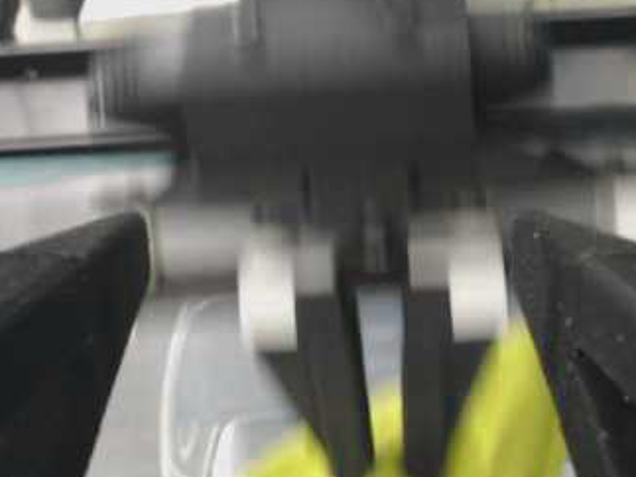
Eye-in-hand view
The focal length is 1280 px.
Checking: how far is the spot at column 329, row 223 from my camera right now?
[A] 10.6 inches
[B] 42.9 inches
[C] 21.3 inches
A
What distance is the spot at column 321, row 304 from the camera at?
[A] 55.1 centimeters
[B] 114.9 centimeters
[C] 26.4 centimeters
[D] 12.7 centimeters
C
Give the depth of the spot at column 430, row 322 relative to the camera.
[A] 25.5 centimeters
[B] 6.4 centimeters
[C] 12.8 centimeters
A
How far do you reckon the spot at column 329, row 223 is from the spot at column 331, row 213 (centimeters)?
0.2 centimeters
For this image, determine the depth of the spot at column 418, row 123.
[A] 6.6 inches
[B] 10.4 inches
B
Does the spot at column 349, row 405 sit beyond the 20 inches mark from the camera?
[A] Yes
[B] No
B
